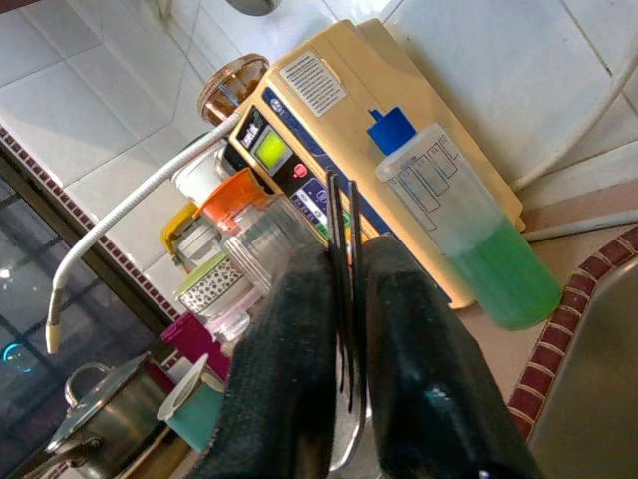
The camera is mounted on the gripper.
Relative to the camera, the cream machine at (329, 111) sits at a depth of 33.5 cm.
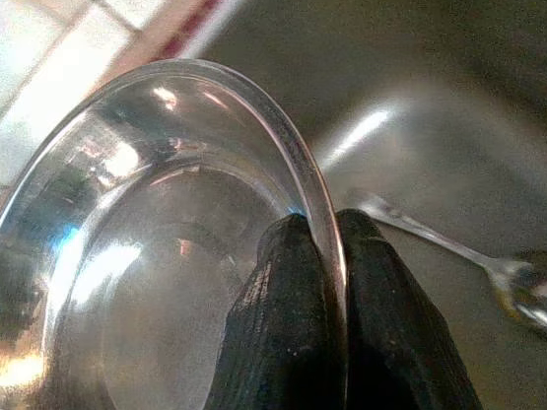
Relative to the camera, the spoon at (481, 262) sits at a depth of 22.9 cm.
